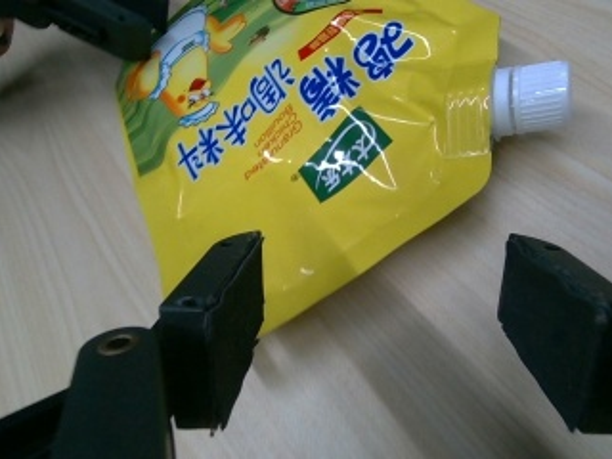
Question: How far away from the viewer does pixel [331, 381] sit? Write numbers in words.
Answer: Thirteen centimetres

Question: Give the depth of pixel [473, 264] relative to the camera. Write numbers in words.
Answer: Thirteen centimetres

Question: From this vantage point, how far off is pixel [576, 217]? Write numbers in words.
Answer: Twelve centimetres

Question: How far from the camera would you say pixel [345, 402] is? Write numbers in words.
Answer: Twelve centimetres

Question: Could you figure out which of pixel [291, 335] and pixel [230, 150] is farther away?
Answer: Pixel [230, 150]

